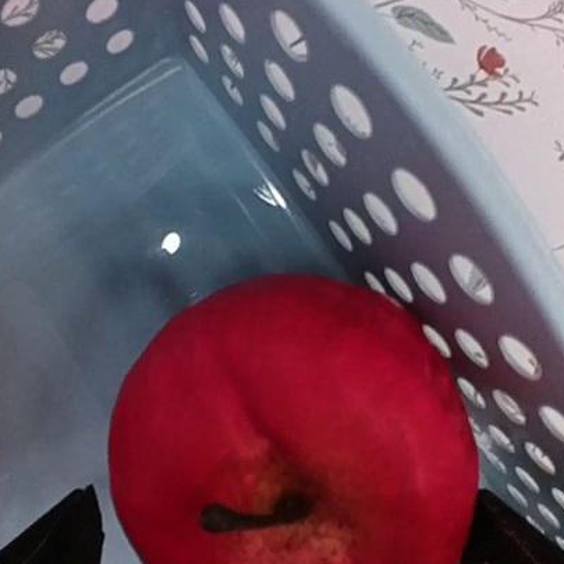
Using the gripper's own axes, the move from the fingertips to the apple located at [291, 425] is 2 mm right, 37 mm up and 9 mm back.
